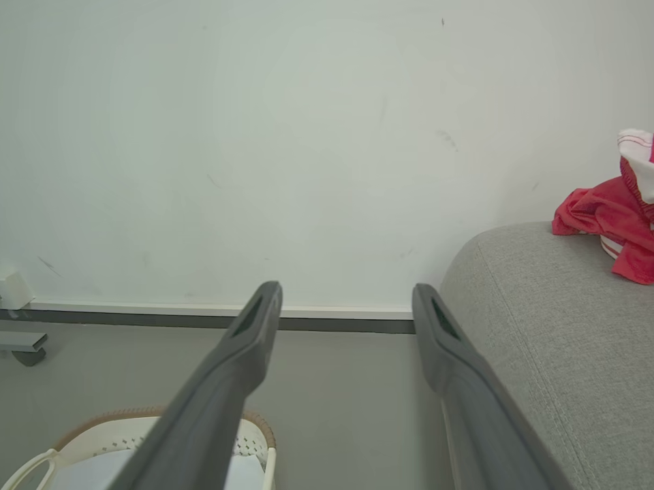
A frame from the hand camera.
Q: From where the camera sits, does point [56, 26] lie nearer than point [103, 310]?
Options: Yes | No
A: Yes
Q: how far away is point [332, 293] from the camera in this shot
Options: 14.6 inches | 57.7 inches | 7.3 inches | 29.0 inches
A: 29.0 inches
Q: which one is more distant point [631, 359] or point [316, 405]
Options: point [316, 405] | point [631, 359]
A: point [316, 405]
